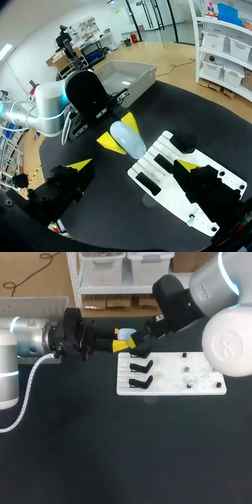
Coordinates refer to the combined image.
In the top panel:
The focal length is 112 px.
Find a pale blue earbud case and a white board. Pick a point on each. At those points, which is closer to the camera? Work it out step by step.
Pale blue earbud case: at (128, 140), depth ≈ 12.3 cm
White board: at (171, 199), depth ≈ 19.7 cm
Comparison: 12.3 < 19.7
Closer to the camera: pale blue earbud case
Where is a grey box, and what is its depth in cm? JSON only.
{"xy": [121, 78], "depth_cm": 55.0}
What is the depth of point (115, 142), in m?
0.143
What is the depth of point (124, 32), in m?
3.441
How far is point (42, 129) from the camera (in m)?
0.267
